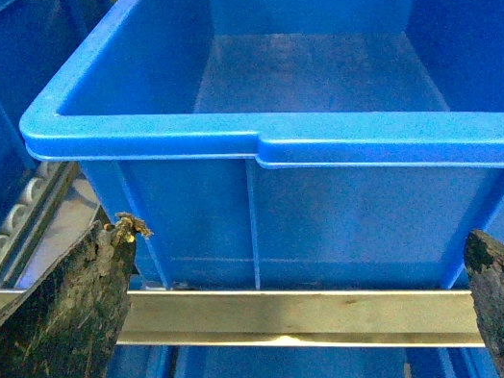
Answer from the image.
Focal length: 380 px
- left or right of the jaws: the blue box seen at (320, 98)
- Right.
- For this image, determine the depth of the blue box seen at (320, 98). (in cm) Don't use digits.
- Fifty centimetres.
